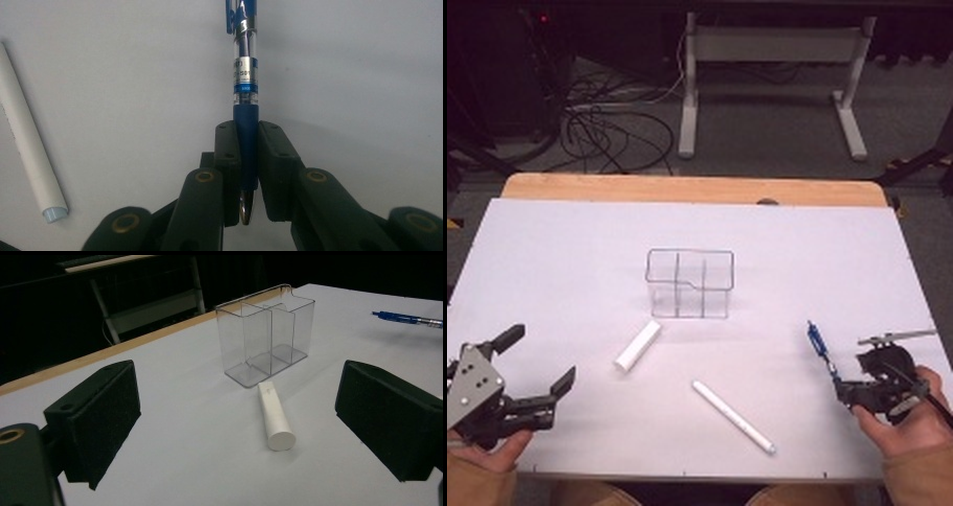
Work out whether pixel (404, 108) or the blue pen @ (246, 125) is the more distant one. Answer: pixel (404, 108)
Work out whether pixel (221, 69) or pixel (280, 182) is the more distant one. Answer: pixel (221, 69)
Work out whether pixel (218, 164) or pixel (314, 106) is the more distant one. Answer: pixel (314, 106)
